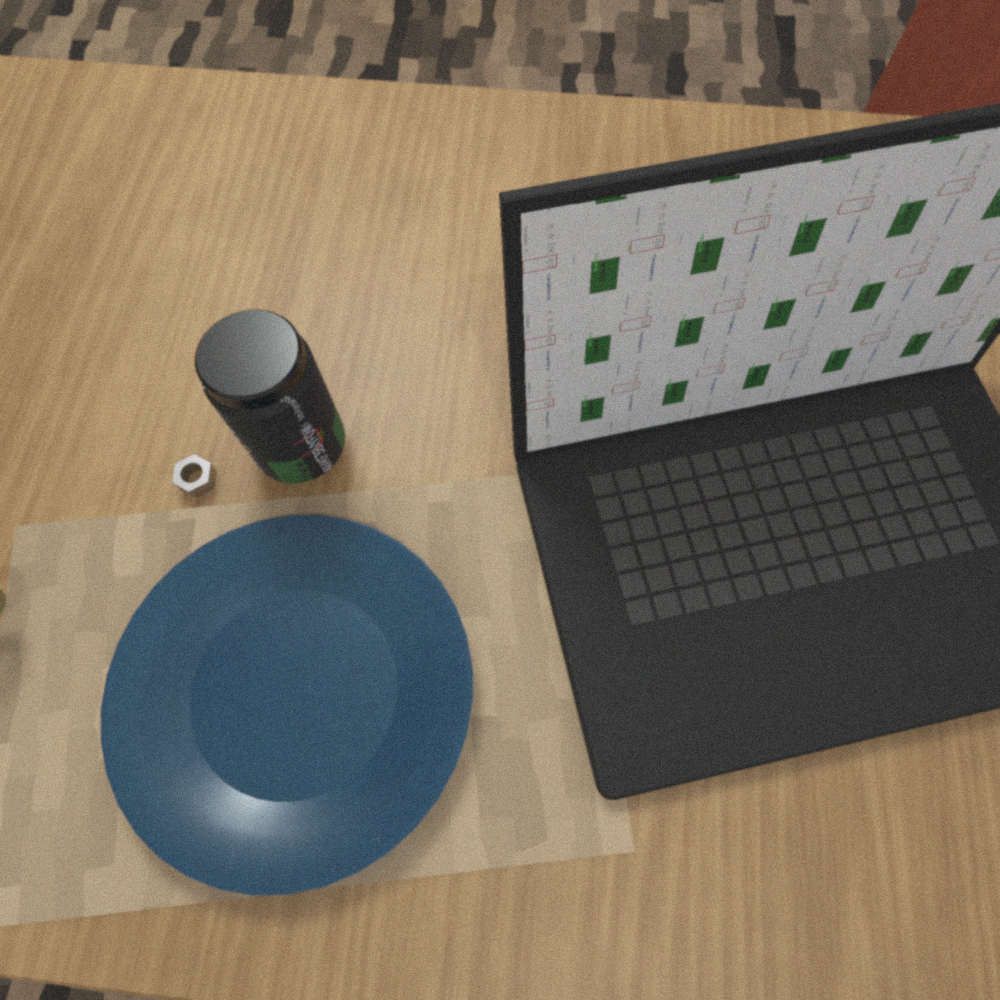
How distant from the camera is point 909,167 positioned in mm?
397

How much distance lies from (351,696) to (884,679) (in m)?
0.346

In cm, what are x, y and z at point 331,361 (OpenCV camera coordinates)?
(-13.4, -11.0, 59.8)

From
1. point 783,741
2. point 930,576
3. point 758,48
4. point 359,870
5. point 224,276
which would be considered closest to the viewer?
point 359,870

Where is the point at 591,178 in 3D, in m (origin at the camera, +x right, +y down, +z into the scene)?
(0.045, -0.157, 0.367)

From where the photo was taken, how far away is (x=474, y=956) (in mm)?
442

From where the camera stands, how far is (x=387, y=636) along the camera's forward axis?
508 millimetres

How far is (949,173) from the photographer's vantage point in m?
0.406

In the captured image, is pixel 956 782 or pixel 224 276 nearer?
pixel 956 782

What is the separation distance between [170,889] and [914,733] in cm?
47.6

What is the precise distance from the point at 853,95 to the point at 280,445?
5.448ft

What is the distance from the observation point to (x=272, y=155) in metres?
0.681

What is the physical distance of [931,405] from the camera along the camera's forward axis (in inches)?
22.11

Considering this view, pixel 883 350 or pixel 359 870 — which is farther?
pixel 883 350

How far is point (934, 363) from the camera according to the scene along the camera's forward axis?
21.95 inches

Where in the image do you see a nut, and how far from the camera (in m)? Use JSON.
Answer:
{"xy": [188, 469], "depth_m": 0.556}

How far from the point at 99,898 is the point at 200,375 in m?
0.322

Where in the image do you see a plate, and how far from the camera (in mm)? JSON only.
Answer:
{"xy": [286, 705], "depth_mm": 492}

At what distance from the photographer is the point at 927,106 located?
4.078 ft
